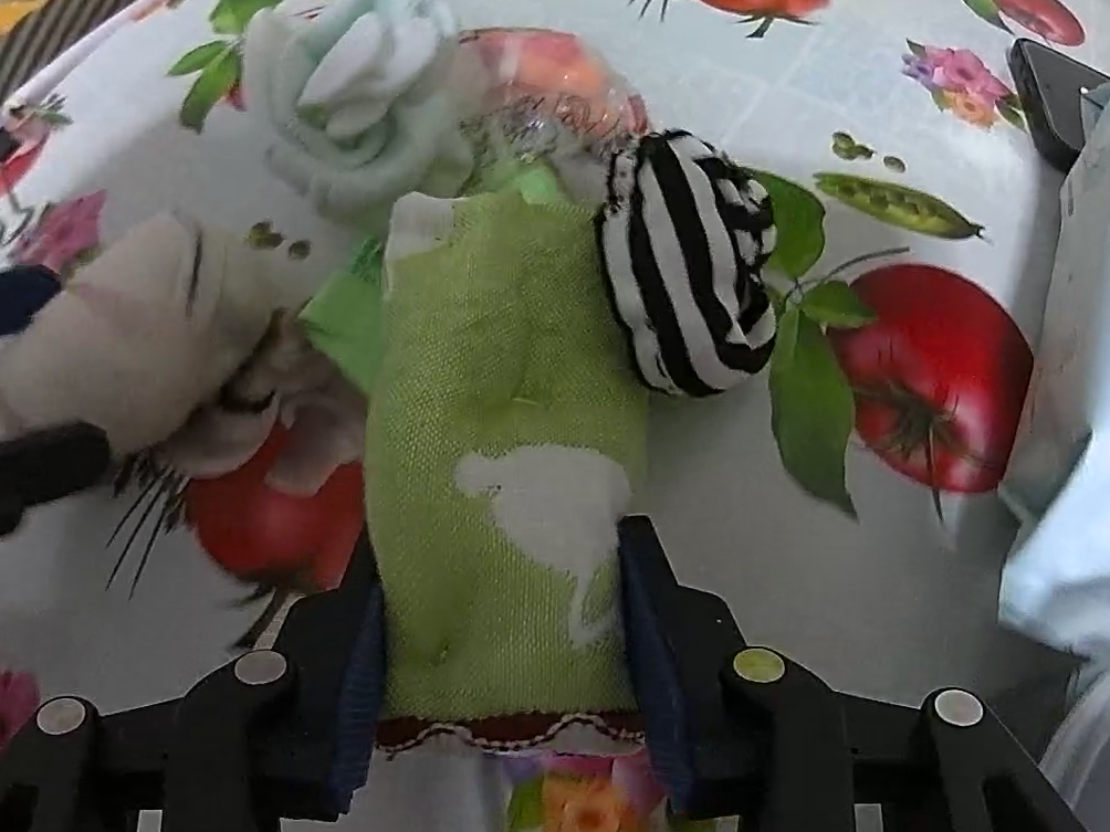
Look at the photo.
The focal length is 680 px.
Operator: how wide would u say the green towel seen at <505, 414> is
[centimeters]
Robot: 4.9 cm
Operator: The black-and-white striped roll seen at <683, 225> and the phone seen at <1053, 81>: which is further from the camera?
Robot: the phone
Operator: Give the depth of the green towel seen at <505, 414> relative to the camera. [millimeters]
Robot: 114 mm
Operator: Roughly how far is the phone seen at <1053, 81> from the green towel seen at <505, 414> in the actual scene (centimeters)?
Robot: 25.5 cm
